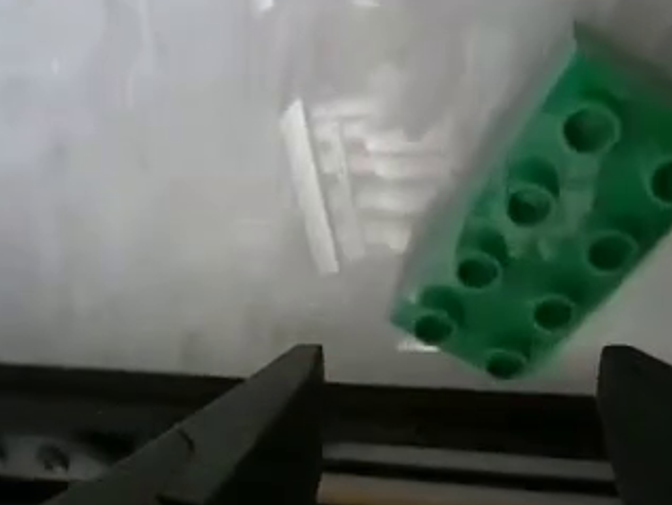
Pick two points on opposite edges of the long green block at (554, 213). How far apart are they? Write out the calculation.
True span ≈ 3.4 cm
Endpoints: (488, 164), (632, 271)
Span in pixels = √((632 − 488)² + (271 − 164)²) = 179 px
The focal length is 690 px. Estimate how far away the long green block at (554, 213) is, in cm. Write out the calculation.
Depth = focal length × true span / span in pixels = 690 × 3.4 / 179 = 13.1 cm
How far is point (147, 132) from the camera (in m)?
0.154
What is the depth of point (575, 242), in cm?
12.7
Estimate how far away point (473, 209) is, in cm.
12.8
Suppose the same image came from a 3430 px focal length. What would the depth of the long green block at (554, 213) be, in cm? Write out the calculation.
Depth = focal length × true span / span in pixels = 3430 × 3.4 / 179 = 65.2 cm
